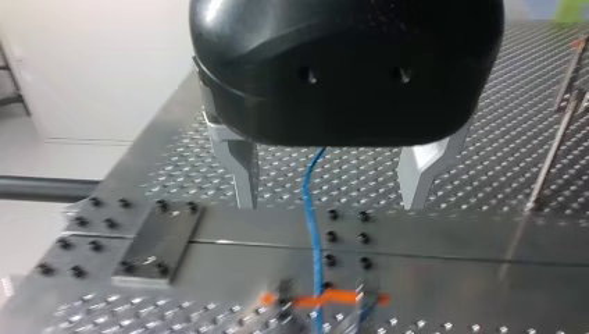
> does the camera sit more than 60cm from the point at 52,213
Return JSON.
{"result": true}
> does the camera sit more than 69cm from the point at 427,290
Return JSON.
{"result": false}
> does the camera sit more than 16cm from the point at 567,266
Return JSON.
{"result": true}
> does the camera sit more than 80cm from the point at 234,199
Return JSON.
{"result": false}
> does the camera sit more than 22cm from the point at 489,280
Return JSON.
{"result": true}
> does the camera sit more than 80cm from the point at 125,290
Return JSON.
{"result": false}
